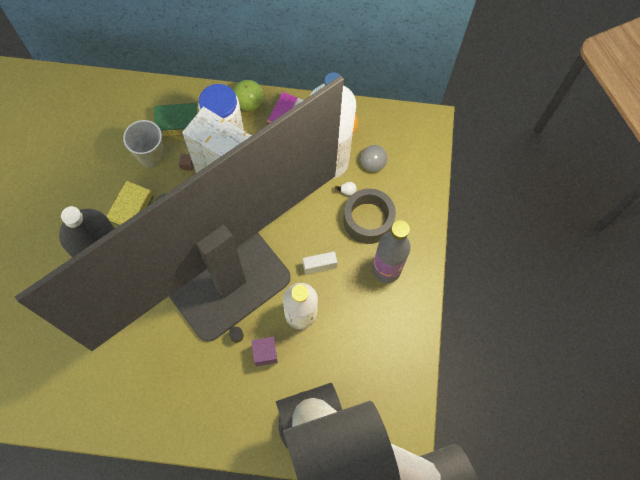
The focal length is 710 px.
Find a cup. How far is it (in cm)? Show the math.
Position in the image: (145, 141)
Edge pixels: (131, 125), (162, 160)
Size in pixels = √((162 − 131)² + (160 − 125)²) = 47 px
Physical size ≈ 9.4 cm
Depth = focal length × physical size ÷ size in pixels = 710 × 9.4 ÷ 47 = 142.0 cm
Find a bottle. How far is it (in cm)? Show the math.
Position in the image: (392, 253)
Edge pixels: (378, 247), (407, 256)
Size in pixels = √((407 − 378)² + (256 − 247)²) = 30 px
Physical size ≈ 5.6 cm
Depth = focal length × physical size ÷ size in pixels = 710 × 5.6 ÷ 30 = 132.5 cm
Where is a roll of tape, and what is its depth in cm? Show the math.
Position in the image: (373, 199)
Edge pixels: (362, 242), (375, 189)
Size in pixels = √((375 − 362)² + (242 − 189)²) = 55 px
Physical size ≈ 11.2 cm
Depth = focal length × physical size ÷ size in pixels = 710 × 11.2 ÷ 55 = 144.6 cm
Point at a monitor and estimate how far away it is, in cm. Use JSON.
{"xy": [199, 236], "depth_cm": 113.6}
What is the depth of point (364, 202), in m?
1.471
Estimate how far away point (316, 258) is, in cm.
139.6
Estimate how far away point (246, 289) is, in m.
1.401
